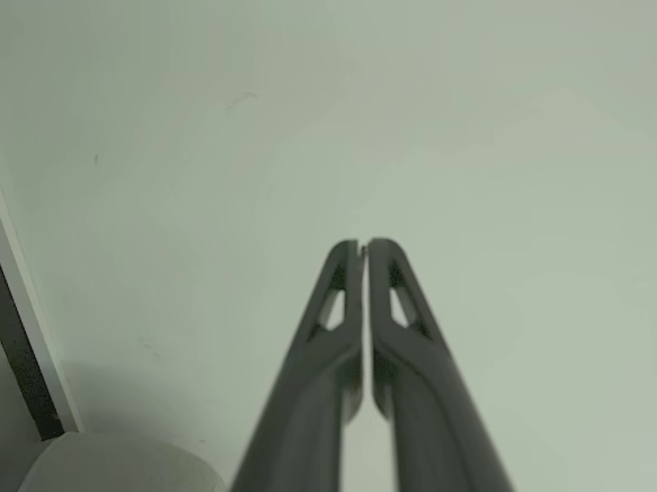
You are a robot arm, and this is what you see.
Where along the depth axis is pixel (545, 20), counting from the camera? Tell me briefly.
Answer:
From the lens, pixel (545, 20) is about 0.530 m away.
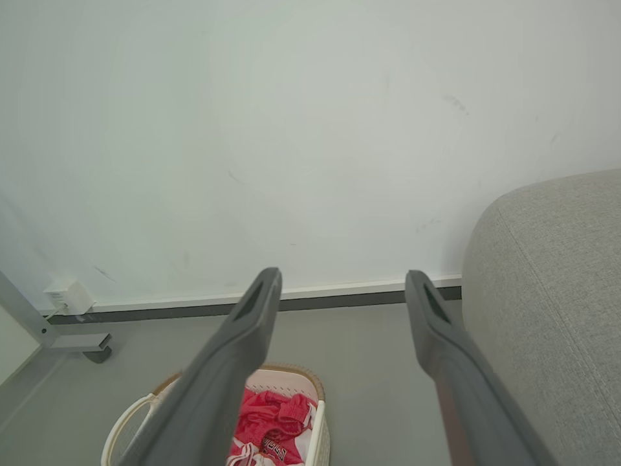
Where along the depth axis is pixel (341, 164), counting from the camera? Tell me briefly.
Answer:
From the lens, pixel (341, 164) is about 0.593 m away.
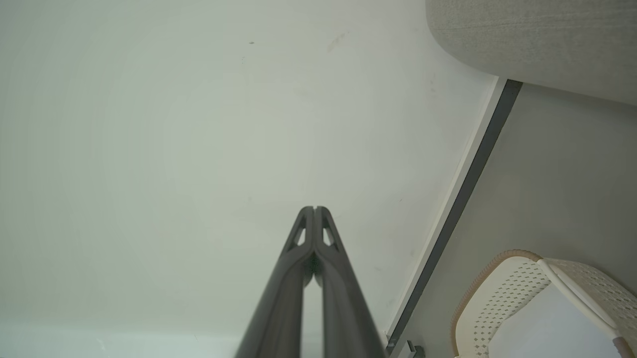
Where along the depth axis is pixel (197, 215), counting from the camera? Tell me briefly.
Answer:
From the lens, pixel (197, 215) is about 0.661 m away.
